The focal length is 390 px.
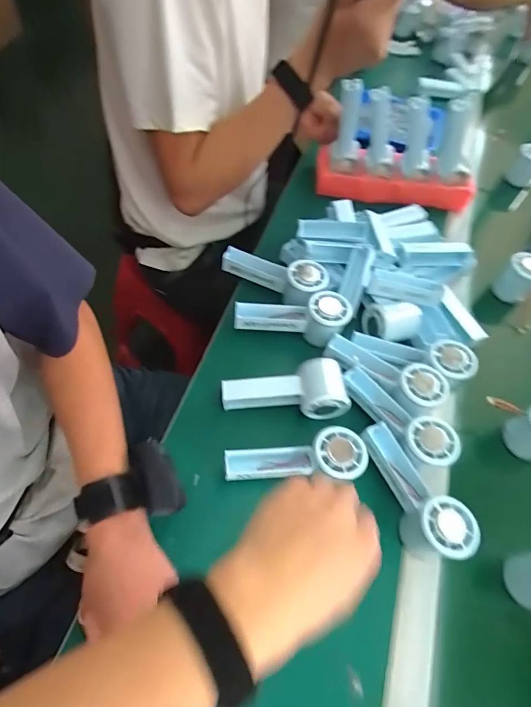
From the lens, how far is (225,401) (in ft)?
1.55

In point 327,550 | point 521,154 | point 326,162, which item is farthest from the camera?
point 521,154

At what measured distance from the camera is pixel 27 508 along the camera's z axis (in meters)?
0.38

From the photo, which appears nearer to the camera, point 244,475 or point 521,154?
point 244,475

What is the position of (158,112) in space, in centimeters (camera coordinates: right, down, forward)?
(-13.6, -30.3, 51.3)

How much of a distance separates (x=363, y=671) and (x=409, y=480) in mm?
191

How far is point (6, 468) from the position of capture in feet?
1.14

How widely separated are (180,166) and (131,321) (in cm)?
54.3

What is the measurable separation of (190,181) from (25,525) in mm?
488

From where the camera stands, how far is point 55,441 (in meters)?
0.40

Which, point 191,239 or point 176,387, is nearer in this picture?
point 176,387

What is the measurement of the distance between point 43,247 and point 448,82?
111.7cm

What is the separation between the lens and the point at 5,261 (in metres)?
0.27

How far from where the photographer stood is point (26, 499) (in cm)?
39.0

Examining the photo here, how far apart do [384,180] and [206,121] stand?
34.6 centimetres

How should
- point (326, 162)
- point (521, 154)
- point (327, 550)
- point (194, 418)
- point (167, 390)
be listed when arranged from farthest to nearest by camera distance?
point (521, 154) → point (326, 162) → point (167, 390) → point (194, 418) → point (327, 550)

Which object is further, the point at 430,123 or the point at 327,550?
the point at 430,123

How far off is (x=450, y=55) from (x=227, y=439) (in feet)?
4.16

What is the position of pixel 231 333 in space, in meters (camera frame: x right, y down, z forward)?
(-0.048, -0.027, 0.559)

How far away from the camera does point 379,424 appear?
0.46 metres

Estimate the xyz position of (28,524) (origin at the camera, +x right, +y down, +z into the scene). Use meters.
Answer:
(-0.251, 0.182, 0.388)

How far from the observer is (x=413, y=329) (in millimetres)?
565

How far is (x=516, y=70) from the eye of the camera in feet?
4.30
